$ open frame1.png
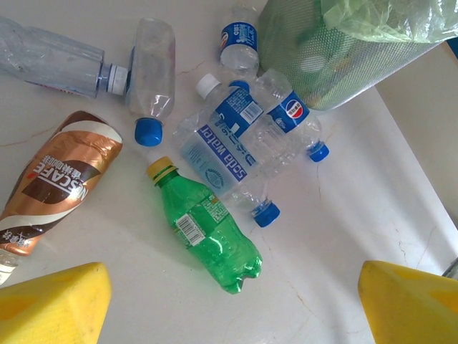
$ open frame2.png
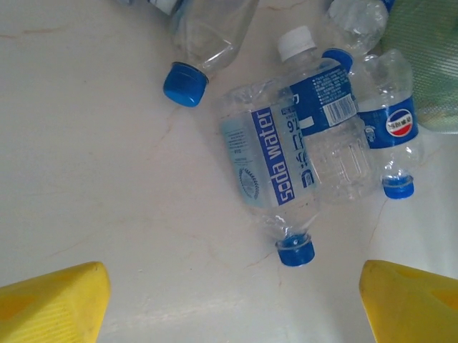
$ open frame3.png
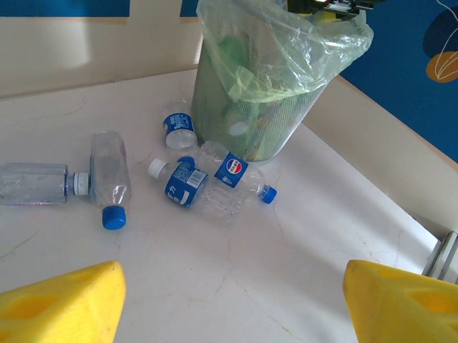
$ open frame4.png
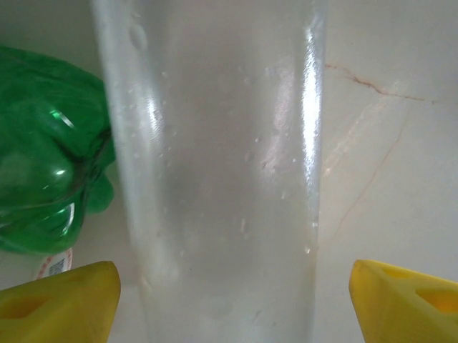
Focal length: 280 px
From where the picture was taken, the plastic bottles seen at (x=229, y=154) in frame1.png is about 12.8 inches away.
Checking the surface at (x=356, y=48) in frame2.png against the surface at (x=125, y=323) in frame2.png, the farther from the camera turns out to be the surface at (x=356, y=48) in frame2.png.
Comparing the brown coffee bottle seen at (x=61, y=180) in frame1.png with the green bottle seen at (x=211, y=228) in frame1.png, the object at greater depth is the green bottle.
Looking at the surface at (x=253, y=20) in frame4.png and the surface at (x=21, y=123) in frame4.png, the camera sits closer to the surface at (x=21, y=123) in frame4.png.
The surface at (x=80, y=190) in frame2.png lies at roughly 8.5 inches from the camera.
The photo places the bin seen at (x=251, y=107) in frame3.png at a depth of 17.8 inches.
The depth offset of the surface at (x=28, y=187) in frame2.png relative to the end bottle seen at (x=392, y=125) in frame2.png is -2.6 inches.
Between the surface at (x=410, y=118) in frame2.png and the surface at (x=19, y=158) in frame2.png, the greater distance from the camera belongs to the surface at (x=410, y=118) in frame2.png.
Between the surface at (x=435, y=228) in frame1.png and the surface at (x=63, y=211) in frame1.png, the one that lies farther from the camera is the surface at (x=435, y=228) in frame1.png.
